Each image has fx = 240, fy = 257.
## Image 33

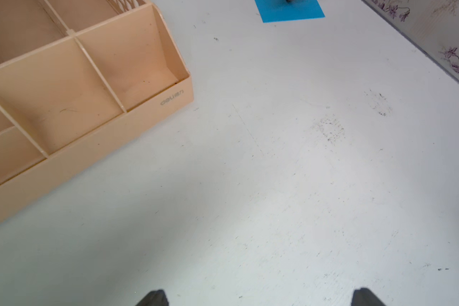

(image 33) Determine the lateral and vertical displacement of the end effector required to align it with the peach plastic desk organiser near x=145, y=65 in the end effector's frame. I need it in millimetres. 144 mm to the left, 57 mm up
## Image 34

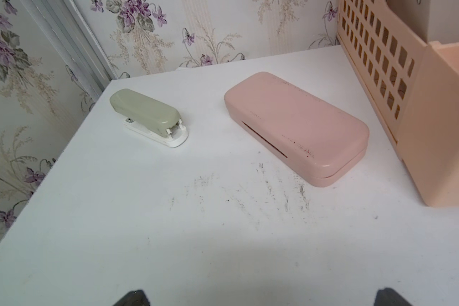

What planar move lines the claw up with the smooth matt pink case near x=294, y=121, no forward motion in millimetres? 32 mm to the right, 18 mm up
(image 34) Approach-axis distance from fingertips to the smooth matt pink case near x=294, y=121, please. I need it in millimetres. 163 mm
